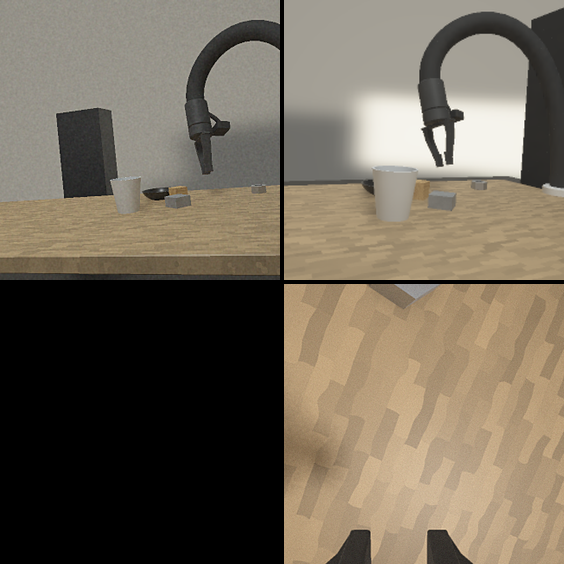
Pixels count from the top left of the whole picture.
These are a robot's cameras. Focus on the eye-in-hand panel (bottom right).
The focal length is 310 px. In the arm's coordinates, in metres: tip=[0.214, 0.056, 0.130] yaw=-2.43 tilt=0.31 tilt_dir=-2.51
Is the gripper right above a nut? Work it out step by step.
Nut: at (402, 285)
Where the gripper would land: (364, 501)
Gap right in the image ≈ 0.019 m
Gap up in the image ≈ 0.118 m
Image right, in the arm's axes = (cos(yaw), sin(yaw)) = (cos(-2.43), sin(-2.43)) = (-0.757, -0.653)
Image up, in the arm's axes = (-sin(yaw), cos(yaw)) = (0.653, -0.757)
Move = gap right × image right + gap up × image up = 0.019 × (-0.757, -0.653) + 0.118 × (0.653, -0.757) = (0.063, -0.102) m
New position = tip + move = (0.214, 0.056) + (0.063, -0.102) = (0.277, -0.046) m
Length of the move = √(0.063² + (-0.102)²) = 0.120 m
Lined up (within 0.02 m)? 0.120 ≥ 0.02, so no
